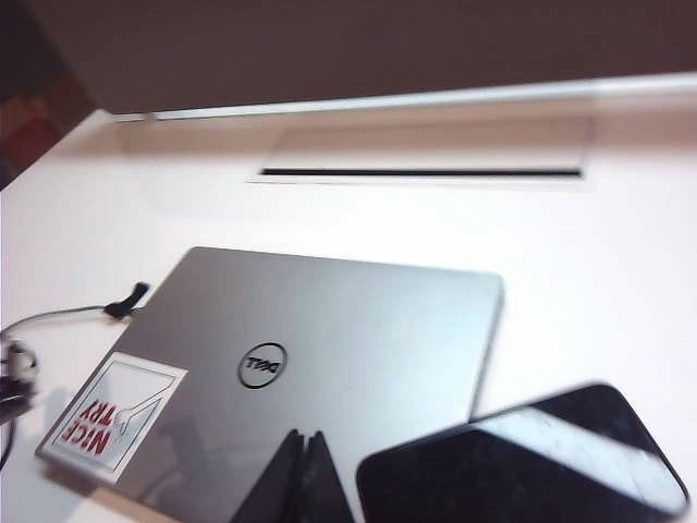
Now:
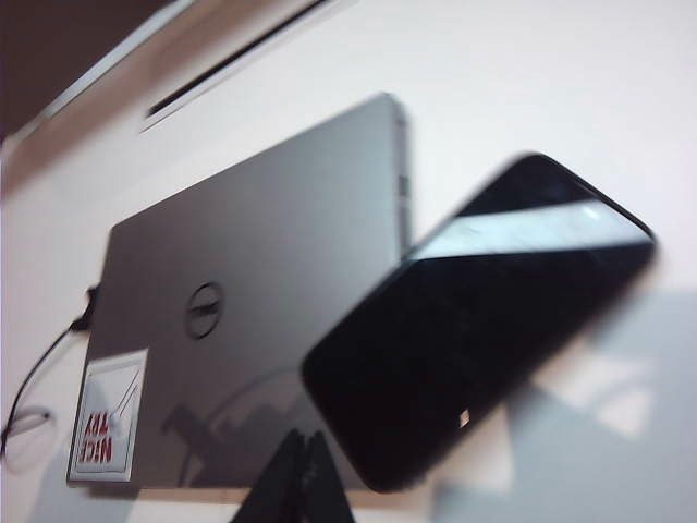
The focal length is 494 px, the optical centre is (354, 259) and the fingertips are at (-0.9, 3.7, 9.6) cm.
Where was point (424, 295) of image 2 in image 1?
[487, 457]
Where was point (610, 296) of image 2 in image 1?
out of view
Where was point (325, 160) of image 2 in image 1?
[426, 299]
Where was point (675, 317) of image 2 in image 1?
out of view
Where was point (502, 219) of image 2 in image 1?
[572, 427]
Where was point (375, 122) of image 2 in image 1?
[481, 293]
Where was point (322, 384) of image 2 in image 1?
[370, 489]
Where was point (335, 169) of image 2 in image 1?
[434, 311]
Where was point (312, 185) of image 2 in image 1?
[406, 313]
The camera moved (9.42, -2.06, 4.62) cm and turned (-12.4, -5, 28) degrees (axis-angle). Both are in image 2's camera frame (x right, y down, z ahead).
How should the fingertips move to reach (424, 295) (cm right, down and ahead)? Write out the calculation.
Same point in image 1: (487, 457)
Lens distortion: small
Corrected for the turn = (487, 457) rotated by (12.4, 5, -28) degrees = (578, 257)
Shift in x = 578 - 424 = 154 px
Pixels from centre = 578 - 354 = 224 px
Depth = (focal length · move right - pixels from centre · move ahead) / shift = (494 · 9.42 - 224 · 4.62) / 154 = (4653.48 - 1034.88) / 154 = 3618.6 / 154 = 23.5 cm
Right of the camera = (x - centre x) · depth / focal length = (424 - 354) · 23.5 / 494 = 3.3 cm
Down from the camera = (y - centre y) · depth / focal length = (295 - 259) · 23.5 / 494 = 1.7 cm
From the fingertips = (right, down, depth) - fingertips = (3.3, 1.7, 23.5) - (-0.9, 3.7, 9.6) = (4.2, -2.0, 13.9) cm
Would the fingertips close on that exact spot? no
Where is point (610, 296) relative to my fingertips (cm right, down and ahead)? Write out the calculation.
Same point in image 1: out of view, so can't triangulate
Depth ≈ 20.1 cm
Right of the camera = (x - centre x) · depth / focal length = (610 - 354) · 20.1 / 494 = 10.4 cm
Down from the camera = (y - centre y) · depth / focal length = (296 - 259) · 20.1 / 494 = 1.5 cm
From the fingertips = (right, down, depth) - fingertips = (10.4, 1.5, 20.1) - (-0.9, 3.7, 9.6) = (11.3, -2.2, 10.5) cm
Would the fingertips close on that exact spot? no
